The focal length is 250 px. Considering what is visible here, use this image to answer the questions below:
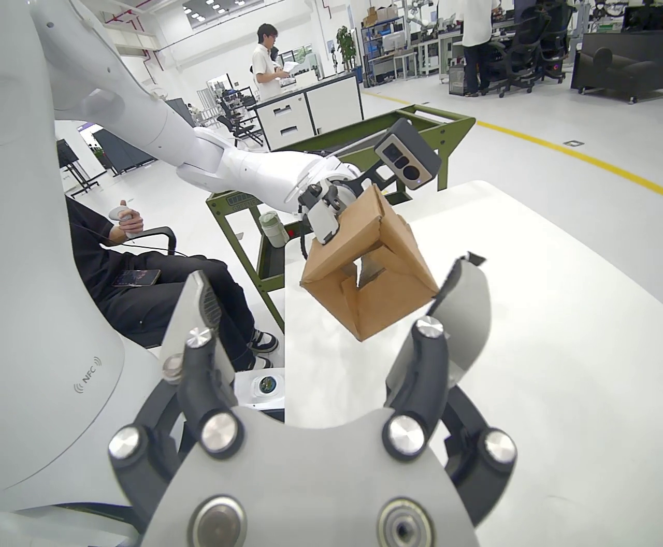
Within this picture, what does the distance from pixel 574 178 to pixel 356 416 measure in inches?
87.89

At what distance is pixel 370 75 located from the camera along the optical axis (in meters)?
5.31

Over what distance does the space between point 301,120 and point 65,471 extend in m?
1.80

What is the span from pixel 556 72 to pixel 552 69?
11.5cm

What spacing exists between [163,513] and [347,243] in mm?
155

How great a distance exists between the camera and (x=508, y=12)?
3050mm

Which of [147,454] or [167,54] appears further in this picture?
[167,54]

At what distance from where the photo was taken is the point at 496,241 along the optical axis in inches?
19.69

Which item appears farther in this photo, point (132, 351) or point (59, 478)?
point (132, 351)

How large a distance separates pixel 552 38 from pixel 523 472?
515.9 centimetres

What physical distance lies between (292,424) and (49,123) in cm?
45.0

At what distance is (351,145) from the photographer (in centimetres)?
83.3

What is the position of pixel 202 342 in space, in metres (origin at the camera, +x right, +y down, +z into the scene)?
(-0.040, 0.027, 0.085)

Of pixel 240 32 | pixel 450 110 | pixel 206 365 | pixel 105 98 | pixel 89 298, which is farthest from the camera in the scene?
pixel 240 32

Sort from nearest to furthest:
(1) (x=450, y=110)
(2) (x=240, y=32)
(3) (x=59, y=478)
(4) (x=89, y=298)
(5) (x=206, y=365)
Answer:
1. (5) (x=206, y=365)
2. (3) (x=59, y=478)
3. (4) (x=89, y=298)
4. (1) (x=450, y=110)
5. (2) (x=240, y=32)

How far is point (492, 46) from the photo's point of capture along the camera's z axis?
118.43 inches

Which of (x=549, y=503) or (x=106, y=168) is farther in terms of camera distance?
(x=106, y=168)

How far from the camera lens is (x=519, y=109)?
2697mm

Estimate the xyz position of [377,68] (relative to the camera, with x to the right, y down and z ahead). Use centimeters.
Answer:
(126.9, -428.7, 524.0)

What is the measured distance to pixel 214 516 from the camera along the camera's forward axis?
0.149 feet

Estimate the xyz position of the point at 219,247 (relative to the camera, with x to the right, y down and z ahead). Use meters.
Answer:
(-0.800, -0.130, 1.981)

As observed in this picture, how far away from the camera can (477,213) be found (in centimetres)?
57.8

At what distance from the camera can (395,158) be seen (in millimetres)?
257
